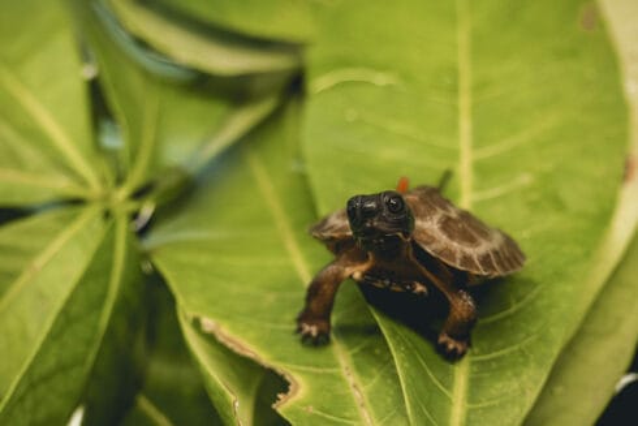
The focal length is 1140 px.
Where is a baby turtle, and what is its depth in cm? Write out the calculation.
Position in the image: (409, 257)
Endpoints: (310, 283), (521, 252)
Apparent size = sqrt((521 - 310)**2 + (283 - 252)**2) = 213 px
Physical size ~ 3.5 cm
Distance = focal length * physical size / apparent size = 1140 * 3.5 / 213 = 18.7 cm
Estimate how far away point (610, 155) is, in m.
0.219
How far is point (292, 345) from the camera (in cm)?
19.5
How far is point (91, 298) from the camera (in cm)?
20.2
